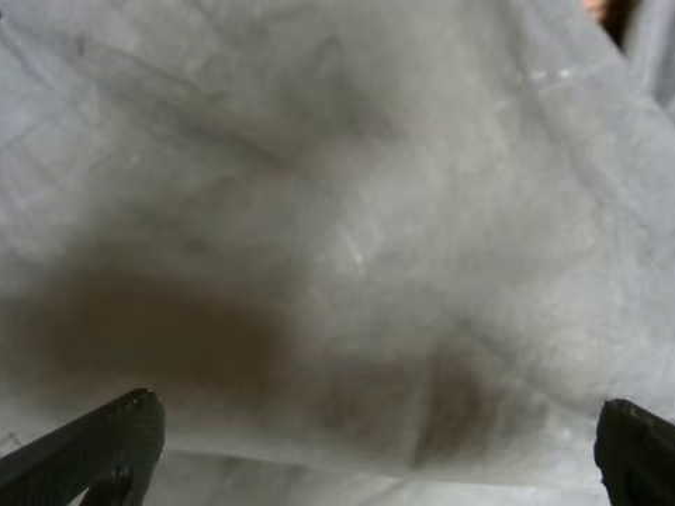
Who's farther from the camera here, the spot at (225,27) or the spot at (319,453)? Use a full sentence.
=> Comparing how far the spot at (225,27) and the spot at (319,453) are from the camera, the farther is the spot at (319,453).
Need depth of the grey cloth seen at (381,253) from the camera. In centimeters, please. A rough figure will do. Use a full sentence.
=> The z-distance from the camera to the grey cloth seen at (381,253) is 17 centimeters.
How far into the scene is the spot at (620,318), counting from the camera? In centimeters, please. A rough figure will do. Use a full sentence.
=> The spot at (620,318) has a depth from the camera of 17 centimeters.
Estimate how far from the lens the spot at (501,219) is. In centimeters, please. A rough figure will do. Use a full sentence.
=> The estimated depth of the spot at (501,219) from the camera is 16 centimeters.
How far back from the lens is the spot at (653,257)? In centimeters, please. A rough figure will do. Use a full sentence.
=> The estimated depth of the spot at (653,257) from the camera is 17 centimeters.
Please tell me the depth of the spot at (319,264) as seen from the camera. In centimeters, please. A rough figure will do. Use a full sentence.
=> Seen from the camera, the spot at (319,264) lies at a depth of 17 centimeters.
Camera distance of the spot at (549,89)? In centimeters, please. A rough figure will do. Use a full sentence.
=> The spot at (549,89) has a depth from the camera of 15 centimeters.
